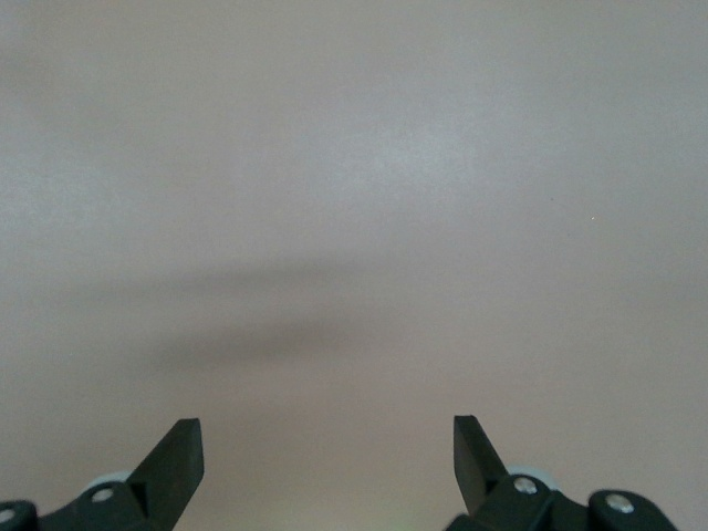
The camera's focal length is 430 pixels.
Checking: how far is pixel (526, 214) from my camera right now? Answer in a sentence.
Pixel (526, 214) lies at roughly 601 mm from the camera.
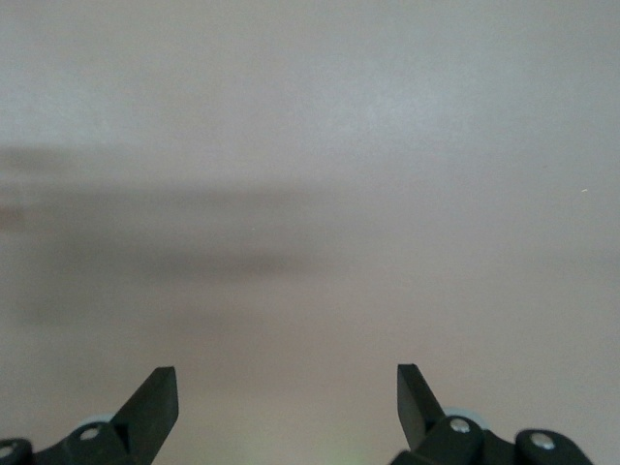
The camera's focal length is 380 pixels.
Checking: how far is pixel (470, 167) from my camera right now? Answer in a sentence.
Pixel (470, 167) lies at roughly 513 mm from the camera.
